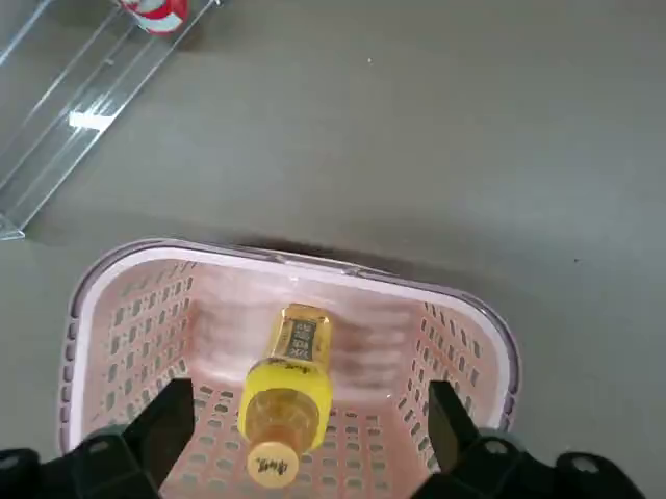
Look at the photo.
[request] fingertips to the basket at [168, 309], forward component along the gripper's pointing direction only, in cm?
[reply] 20.8 centimeters
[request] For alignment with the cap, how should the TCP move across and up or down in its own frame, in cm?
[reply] left 2.7 centimeters; down 6.9 centimeters
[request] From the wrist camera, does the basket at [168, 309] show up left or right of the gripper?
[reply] left
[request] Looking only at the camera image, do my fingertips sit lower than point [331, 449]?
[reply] no
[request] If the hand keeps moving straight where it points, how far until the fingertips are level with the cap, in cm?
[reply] 5.5 centimeters
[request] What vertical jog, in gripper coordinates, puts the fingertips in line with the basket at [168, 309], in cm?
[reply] down 2.6 centimeters
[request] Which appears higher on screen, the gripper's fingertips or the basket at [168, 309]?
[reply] the basket at [168, 309]
